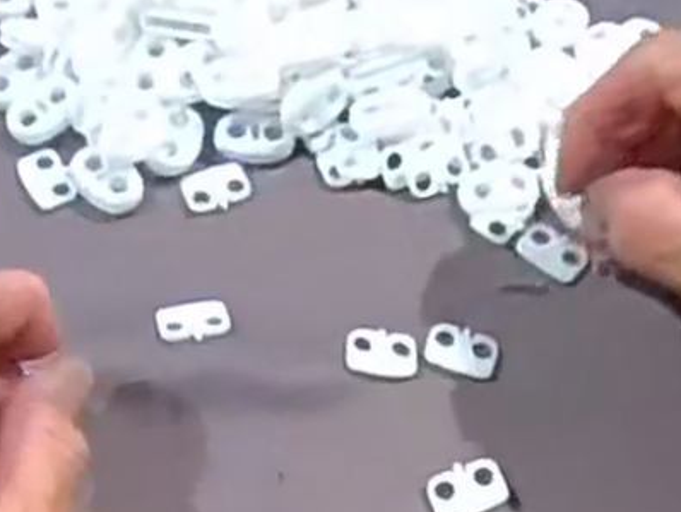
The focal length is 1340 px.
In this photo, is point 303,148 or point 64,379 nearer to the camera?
point 64,379

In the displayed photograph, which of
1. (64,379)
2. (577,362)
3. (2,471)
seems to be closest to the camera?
(2,471)

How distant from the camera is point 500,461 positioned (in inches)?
13.26

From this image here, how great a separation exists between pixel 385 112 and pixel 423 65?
0.059ft

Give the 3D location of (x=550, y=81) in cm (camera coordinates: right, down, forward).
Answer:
(5.9, -5.0, 39.1)

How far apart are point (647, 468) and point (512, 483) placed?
1.39 inches

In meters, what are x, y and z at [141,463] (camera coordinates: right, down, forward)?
(-0.049, 0.051, 0.323)

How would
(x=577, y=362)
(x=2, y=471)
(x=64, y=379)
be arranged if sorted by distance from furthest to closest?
(x=577, y=362), (x=64, y=379), (x=2, y=471)

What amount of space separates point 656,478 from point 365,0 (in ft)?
0.511

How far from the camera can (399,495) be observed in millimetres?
329

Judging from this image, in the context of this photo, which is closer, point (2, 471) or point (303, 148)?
point (2, 471)

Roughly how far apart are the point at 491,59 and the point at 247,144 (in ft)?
0.242

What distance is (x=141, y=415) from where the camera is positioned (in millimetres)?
329

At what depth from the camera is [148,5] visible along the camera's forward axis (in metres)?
0.381

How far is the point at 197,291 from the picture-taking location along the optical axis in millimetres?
351

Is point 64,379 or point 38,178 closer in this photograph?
point 64,379

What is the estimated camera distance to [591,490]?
33.7 cm

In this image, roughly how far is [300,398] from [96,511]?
0.059m

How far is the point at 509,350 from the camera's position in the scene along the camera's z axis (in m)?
0.354

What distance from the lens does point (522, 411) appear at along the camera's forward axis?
1.135 ft

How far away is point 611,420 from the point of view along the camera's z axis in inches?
13.65

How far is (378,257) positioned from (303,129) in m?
0.043

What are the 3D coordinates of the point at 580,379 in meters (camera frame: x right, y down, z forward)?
(0.062, 0.032, 0.351)
